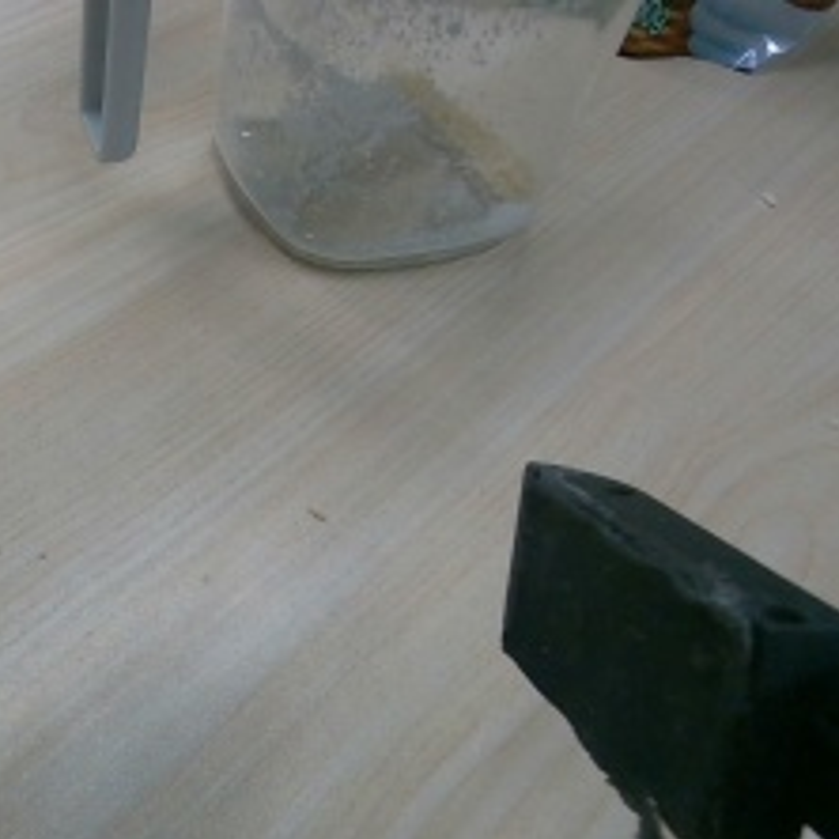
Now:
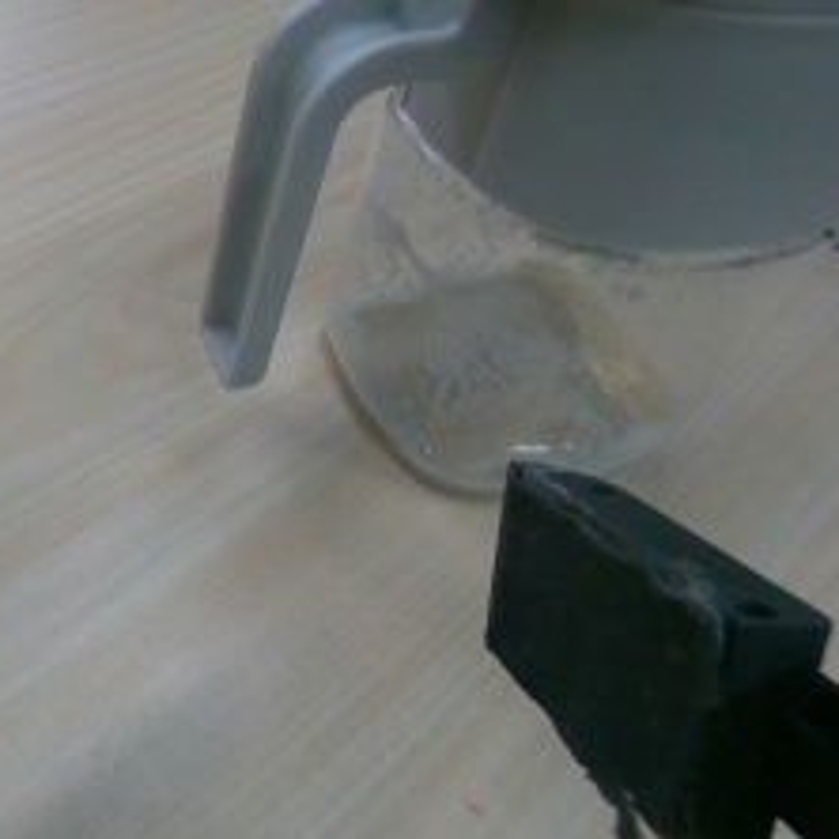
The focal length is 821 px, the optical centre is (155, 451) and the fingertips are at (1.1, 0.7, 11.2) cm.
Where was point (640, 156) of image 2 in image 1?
out of view
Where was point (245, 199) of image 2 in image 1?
out of view
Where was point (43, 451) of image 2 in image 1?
out of view
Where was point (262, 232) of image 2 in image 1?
out of view
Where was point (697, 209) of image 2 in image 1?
out of view
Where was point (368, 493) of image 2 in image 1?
[245, 270]
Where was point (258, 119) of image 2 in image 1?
out of view
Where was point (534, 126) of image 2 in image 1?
out of view
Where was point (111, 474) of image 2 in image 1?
[2, 259]
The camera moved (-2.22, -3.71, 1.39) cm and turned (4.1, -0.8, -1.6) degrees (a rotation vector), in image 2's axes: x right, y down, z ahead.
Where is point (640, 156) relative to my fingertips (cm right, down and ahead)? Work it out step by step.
In image 1: out of view, so can't triangulate
Estimated depth ≈ 12.0 cm
Right of the camera = (x - centre x) · depth / focal length = (640 - 155) · 12.0 / 821 = 7.1 cm
Down from the camera = (y - centre y) · depth / focal length = (156 - 451) · 12.0 / 821 = -4.3 cm
From the fingertips = (right, down, depth) - fingertips = (7.1, -4.3, 12.0) - (1.1, 0.7, 11.2) = (6.0, -5.0, 0.8) cm
If I closed now, would that point be between the fingertips? no
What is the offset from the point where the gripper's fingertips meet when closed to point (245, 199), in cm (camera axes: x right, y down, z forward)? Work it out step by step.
In image 1: out of view, so can't triangulate
Estimated depth ≈ 14.8 cm
Right of the camera = (x - centre x) · depth / focal length = (245 - 155) · 14.8 / 821 = 1.6 cm
Down from the camera = (y - centre y) · depth / focal length = (199 - 451) · 14.8 / 821 = -4.5 cm
From the fingertips = (right, down, depth) - fingertips = (1.6, -4.5, 14.8) - (1.1, 0.7, 11.2) = (0.5, -5.2, 3.6) cm
If I closed now, would that point be between the fingertips? no
